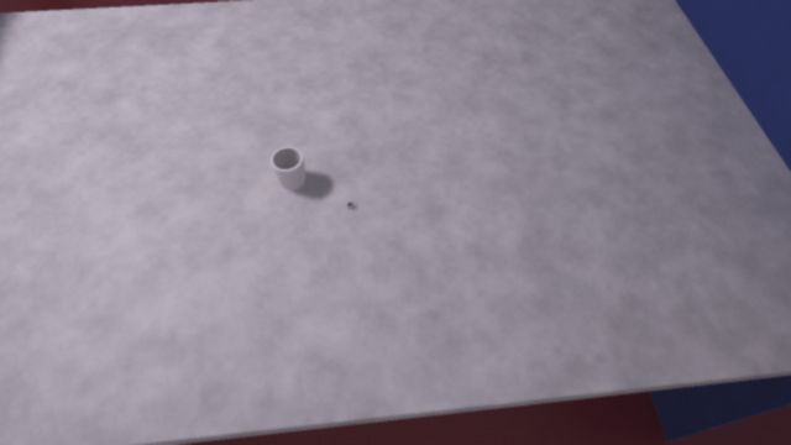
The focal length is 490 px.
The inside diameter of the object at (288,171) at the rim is 0.048 m.
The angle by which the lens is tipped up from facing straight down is 32 degrees.
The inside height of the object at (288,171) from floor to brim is 0.062 m.
